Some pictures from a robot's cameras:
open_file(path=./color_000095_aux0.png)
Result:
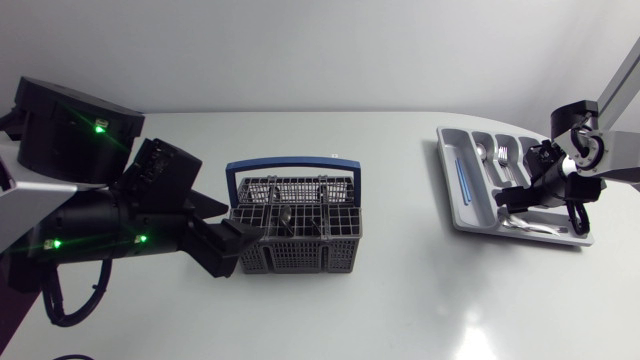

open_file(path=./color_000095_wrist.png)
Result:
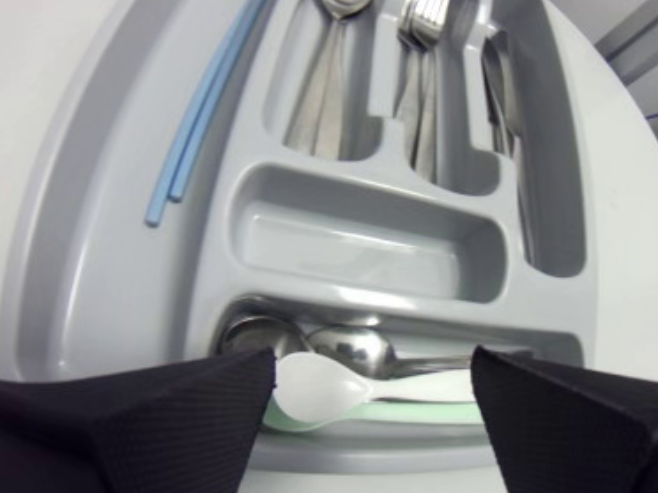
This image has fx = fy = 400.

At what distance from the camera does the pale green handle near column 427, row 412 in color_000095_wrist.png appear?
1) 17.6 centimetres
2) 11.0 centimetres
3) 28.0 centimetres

1)

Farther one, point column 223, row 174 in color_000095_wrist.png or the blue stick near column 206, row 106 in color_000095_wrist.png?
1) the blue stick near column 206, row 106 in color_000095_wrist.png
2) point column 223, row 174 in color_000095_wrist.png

1)

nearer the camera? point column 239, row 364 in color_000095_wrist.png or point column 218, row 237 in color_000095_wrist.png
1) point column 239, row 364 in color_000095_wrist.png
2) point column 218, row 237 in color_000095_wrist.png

1)

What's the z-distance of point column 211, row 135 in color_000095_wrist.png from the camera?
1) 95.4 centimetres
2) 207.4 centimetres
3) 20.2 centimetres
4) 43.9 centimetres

3)

